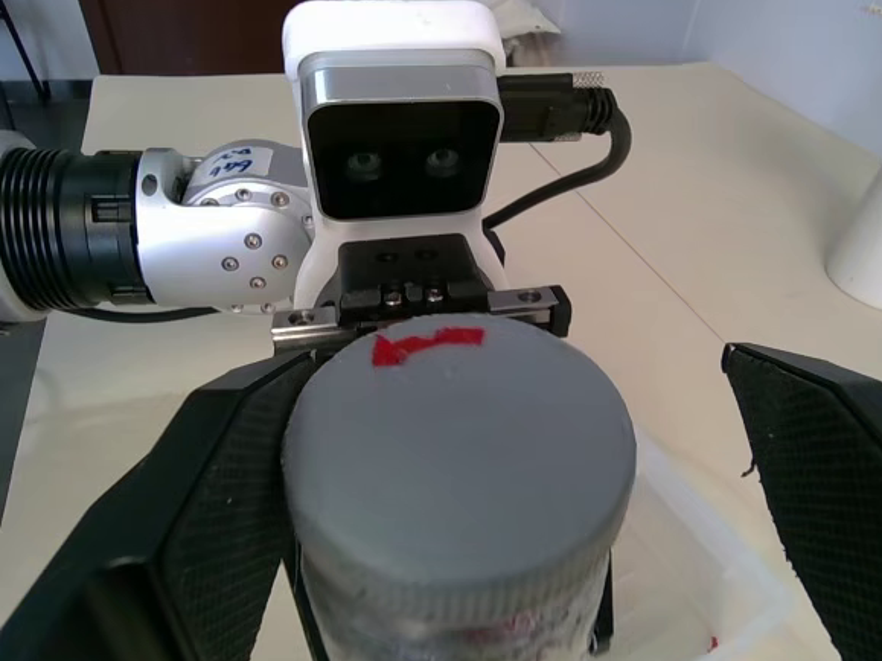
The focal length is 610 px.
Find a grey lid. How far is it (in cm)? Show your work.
Pixel: (459, 477)
Opposite edges: (285, 443), (628, 494)
Size in the image = √((628 - 285)² + (494 - 443)²) = 347 px
Actual size ≈ 4.4 cm
Depth = focal length × actual size / size in the image = 610 × 4.4 / 347 = 7.7 cm
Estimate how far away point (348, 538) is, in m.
0.067
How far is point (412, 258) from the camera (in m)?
0.155
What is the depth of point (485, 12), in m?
0.130
